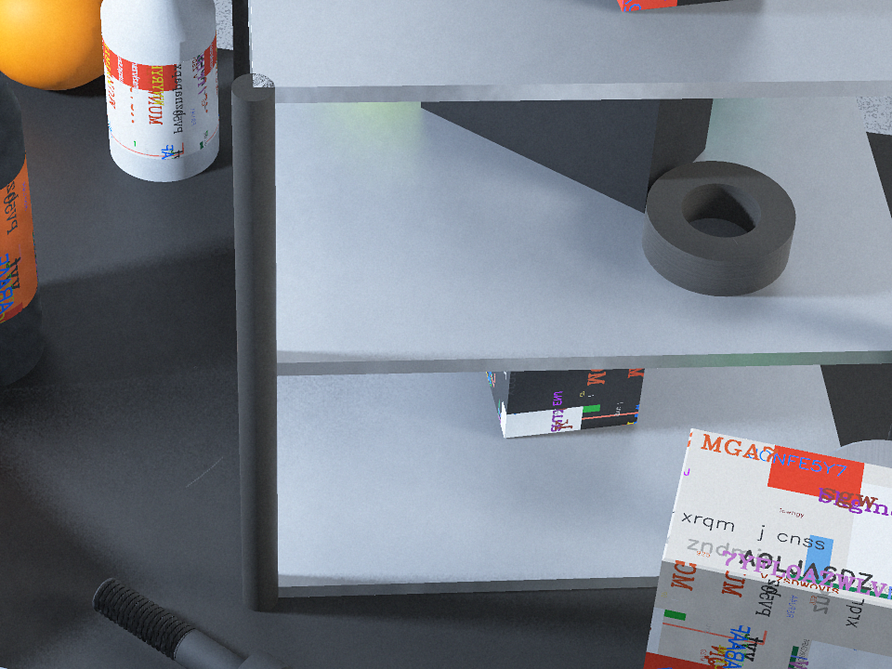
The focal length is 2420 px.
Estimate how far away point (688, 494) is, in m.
0.792
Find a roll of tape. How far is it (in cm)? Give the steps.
Pixel: (711, 254)
Edge pixels: (644, 217), (792, 240)
Size in pixels = sqrt((792 - 644)**2 + (240 - 217)**2) = 150 px
Physical size ~ 5.9 cm
Distance from the camera = focal length * physical size / size in pixels = 2420 * 5.9 / 150 = 95.2 cm
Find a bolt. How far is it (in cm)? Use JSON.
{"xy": [171, 632], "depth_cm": 98.1}
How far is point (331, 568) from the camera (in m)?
1.028
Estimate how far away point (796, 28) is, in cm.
86.3
